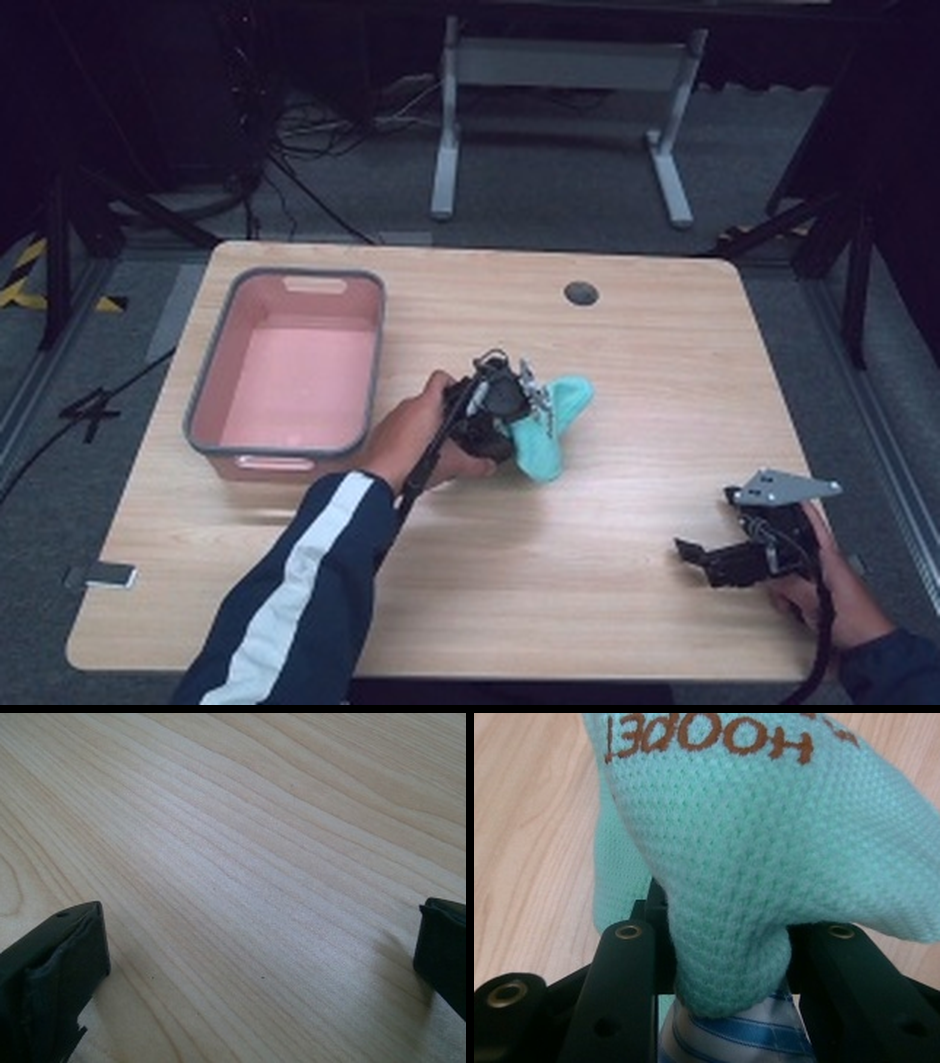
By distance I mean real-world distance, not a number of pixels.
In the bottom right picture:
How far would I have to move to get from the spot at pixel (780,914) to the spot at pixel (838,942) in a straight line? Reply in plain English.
0.016 m or so.
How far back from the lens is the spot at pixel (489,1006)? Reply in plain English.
I'd say 0.056 m.
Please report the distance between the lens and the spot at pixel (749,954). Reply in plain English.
I'd estimate 0.075 m.
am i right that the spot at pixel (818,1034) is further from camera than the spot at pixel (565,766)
no
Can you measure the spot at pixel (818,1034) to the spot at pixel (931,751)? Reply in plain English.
Roughly 0.174 m.
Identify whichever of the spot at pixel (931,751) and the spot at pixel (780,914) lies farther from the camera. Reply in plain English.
It would be the spot at pixel (931,751).
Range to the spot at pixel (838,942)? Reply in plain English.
I'd estimate 0.075 m.
